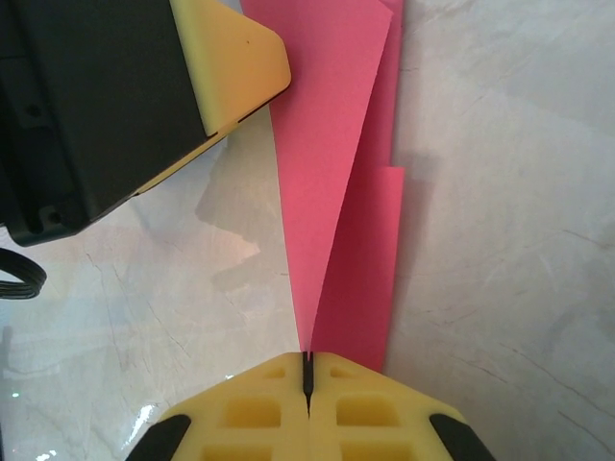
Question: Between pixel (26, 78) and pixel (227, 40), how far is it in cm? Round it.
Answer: Roughly 5 centimetres.

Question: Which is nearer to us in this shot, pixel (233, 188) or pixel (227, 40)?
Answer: Pixel (227, 40), I think.

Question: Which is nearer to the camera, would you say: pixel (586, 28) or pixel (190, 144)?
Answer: Pixel (586, 28), by the look of it.

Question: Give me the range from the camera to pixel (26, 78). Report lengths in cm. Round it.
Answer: I'd say 8 centimetres.

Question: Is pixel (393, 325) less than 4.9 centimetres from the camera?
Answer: no

